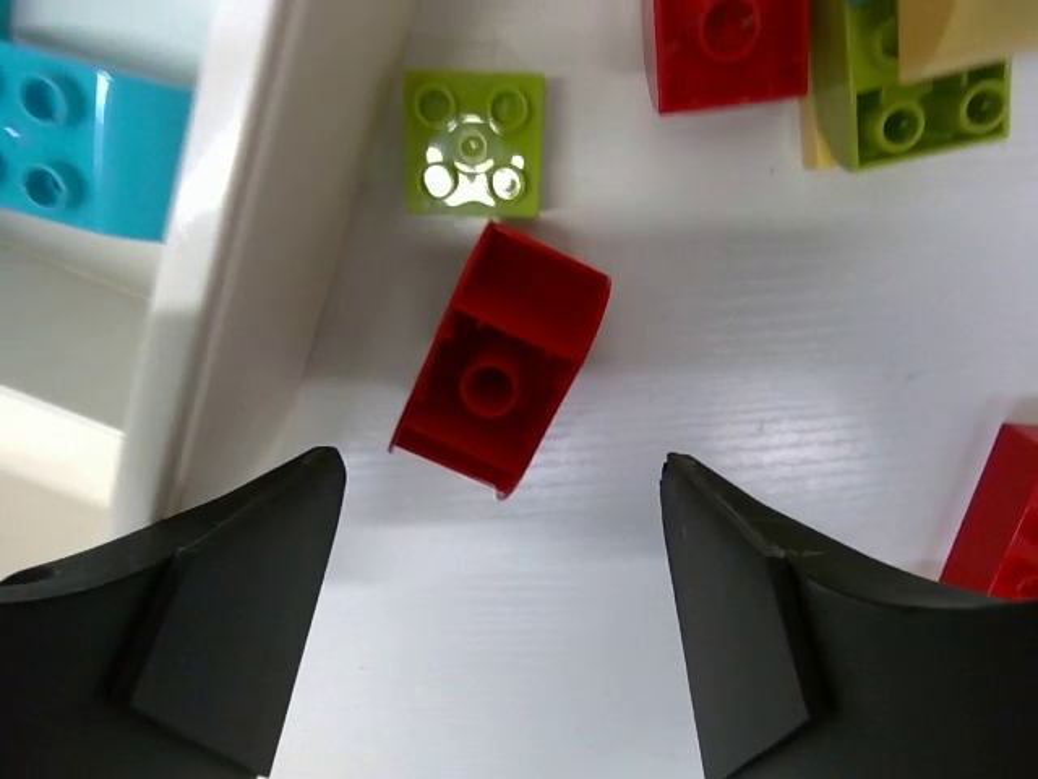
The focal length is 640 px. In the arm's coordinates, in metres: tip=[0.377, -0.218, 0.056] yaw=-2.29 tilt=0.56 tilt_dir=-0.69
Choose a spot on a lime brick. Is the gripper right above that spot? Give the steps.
Lime brick: at (474, 125)
Going straight down, the gripper lands at: (494, 456)
Gap right in the picture ≈ -0.005 m
Gap up in the picture ≈ 0.075 m
Picture right, in the arm's axes = (cos(yaw), sin(yaw)) = (cos(-2.29), sin(-2.29)) = (-0.659, -0.752)
Picture up, in the arm's axes = (-sin(yaw), cos(yaw)) = (0.752, -0.659)
Move = gap right × picture right + gap up × picture up = -0.005 × (-0.659, -0.752) + 0.075 × (0.752, -0.659) = (0.060, -0.046) m
Target = tip + move = (0.377, -0.218) + (0.060, -0.046) = (0.437, -0.264) m
Distance to move = √(0.060² + (-0.046)²) = 0.076 m
Lined up (within 0.02 m)? 0.076 ≥ 0.02, so no
